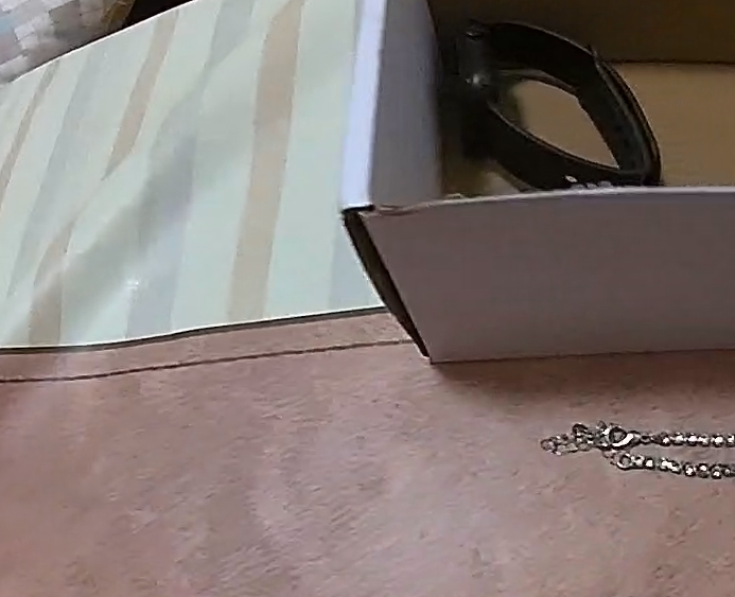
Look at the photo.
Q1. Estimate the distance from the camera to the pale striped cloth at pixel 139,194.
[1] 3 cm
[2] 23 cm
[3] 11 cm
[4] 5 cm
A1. 2

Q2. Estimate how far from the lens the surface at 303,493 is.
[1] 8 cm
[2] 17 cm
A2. 2

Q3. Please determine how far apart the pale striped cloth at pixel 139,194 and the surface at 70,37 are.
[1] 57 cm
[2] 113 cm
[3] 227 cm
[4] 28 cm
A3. 4

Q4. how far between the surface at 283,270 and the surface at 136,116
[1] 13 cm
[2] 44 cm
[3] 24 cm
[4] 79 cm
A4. 1

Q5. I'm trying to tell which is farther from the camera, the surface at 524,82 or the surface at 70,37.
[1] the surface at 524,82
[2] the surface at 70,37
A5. 2

